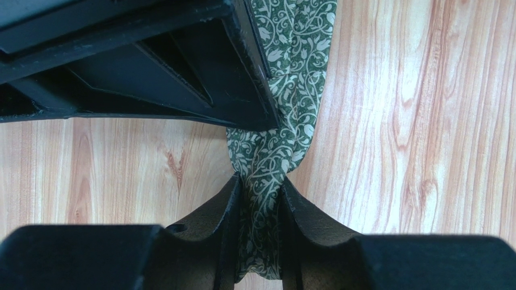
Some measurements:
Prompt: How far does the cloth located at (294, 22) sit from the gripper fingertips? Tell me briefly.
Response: Approximately 9 centimetres.

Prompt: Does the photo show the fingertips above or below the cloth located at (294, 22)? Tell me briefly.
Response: In the photo, the fingertips are below the cloth located at (294, 22).

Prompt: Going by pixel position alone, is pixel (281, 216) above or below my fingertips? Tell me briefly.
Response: In the photo, pixel (281, 216) is below the fingertips.

